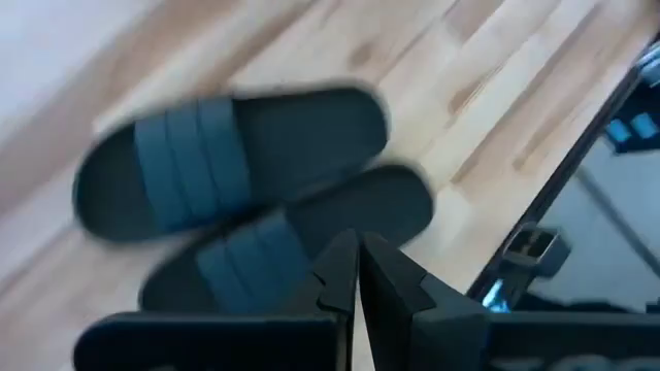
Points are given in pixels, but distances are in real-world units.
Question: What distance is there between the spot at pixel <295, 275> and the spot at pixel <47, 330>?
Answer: 7.6 inches

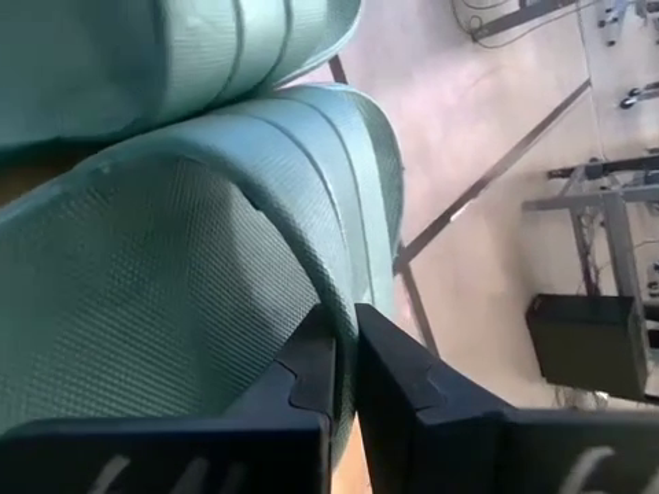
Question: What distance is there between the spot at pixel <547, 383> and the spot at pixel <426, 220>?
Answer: 63.9 inches

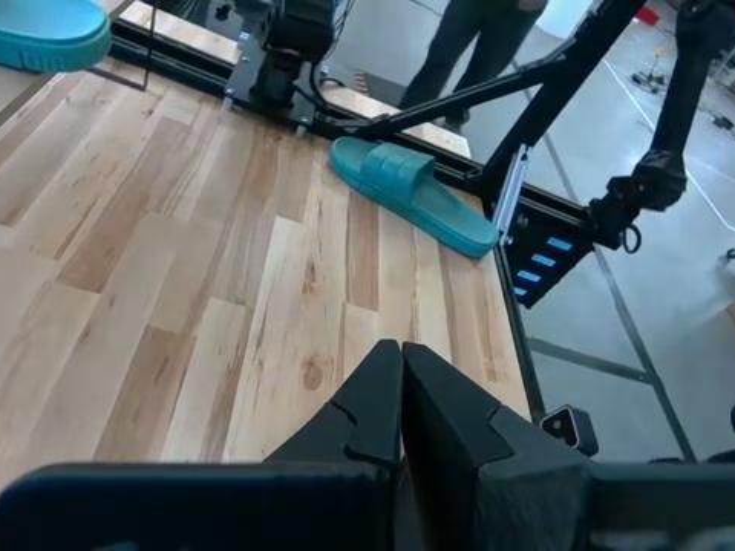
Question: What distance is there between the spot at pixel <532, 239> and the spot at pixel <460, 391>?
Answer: 33.1 inches

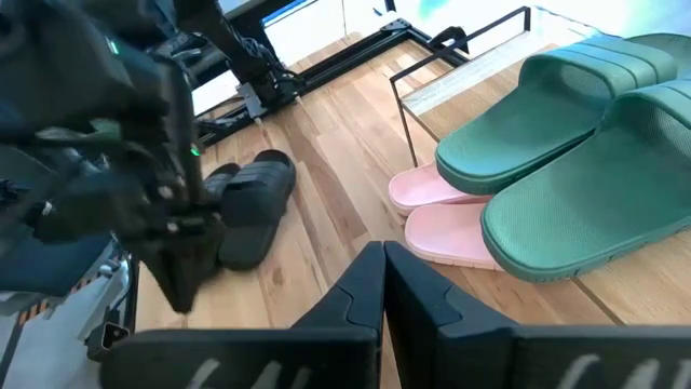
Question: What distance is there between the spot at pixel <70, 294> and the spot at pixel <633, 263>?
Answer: 66.1 inches

